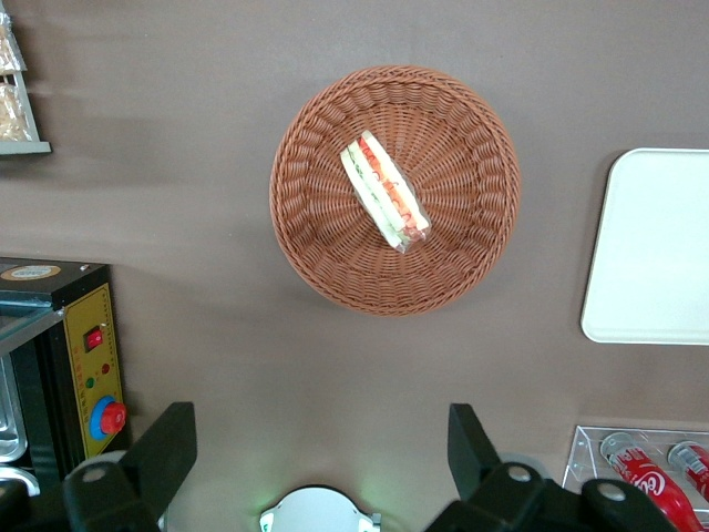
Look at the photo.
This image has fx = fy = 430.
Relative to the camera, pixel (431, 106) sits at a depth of 50.2 cm.
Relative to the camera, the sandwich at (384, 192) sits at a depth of 45.9 cm.
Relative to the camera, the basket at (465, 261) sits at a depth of 54.3 cm.
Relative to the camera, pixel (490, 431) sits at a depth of 66.3 cm.
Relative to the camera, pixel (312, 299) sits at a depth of 60.2 cm.
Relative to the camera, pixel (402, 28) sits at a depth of 49.8 cm.
